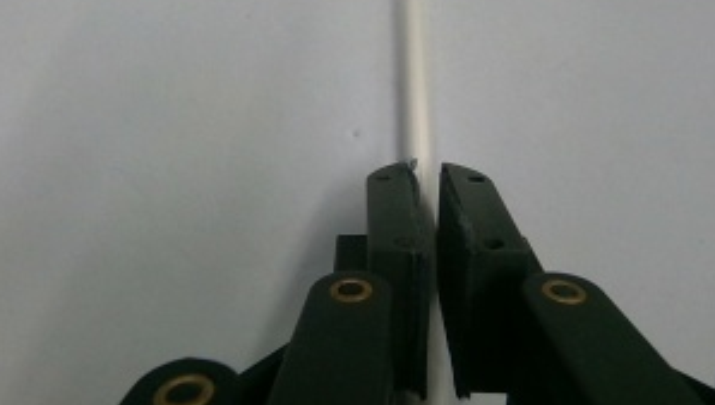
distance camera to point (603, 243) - 11.6 cm
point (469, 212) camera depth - 8.5 cm
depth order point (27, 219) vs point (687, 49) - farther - point (687, 49)
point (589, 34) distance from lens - 13.4 cm
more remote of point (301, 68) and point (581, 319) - point (301, 68)
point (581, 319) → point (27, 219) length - 10.8 cm
